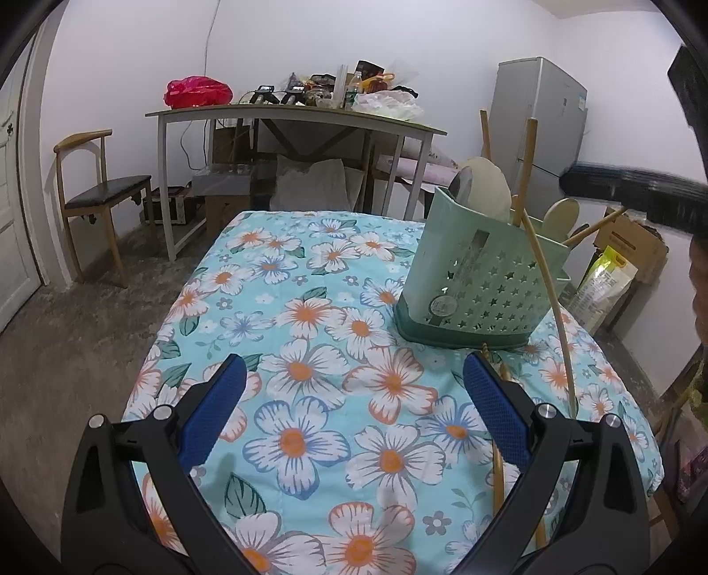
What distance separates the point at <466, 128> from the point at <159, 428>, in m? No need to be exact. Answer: 2.52 meters.
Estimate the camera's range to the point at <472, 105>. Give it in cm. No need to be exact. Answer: 181 centimeters.
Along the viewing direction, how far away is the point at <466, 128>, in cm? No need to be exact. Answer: 193 centimeters.
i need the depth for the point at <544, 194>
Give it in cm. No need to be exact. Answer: 167 centimeters.
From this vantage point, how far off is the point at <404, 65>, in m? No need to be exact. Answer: 1.47 meters.
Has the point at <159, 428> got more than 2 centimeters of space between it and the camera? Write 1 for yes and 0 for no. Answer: 1
